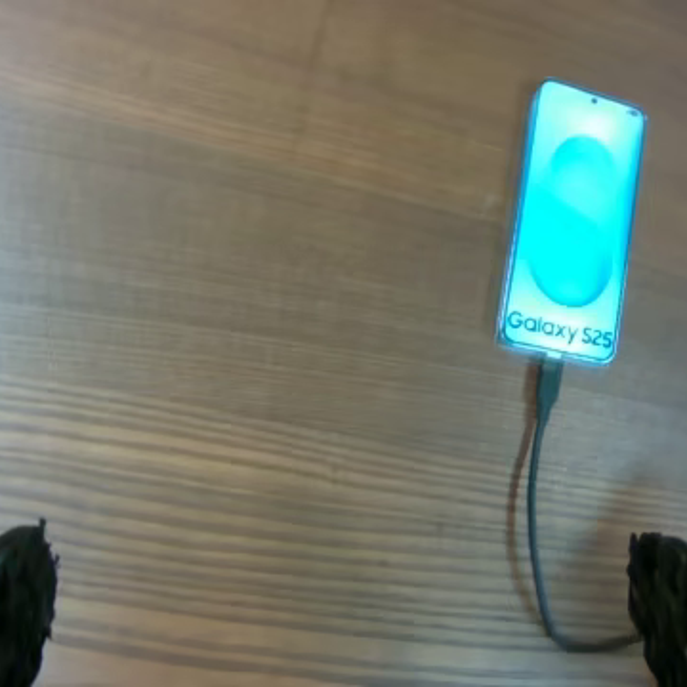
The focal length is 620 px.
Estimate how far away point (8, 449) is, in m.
0.263
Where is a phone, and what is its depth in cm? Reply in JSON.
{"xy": [563, 289], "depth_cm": 33.0}
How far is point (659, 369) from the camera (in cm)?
35.6
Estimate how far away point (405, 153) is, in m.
0.317
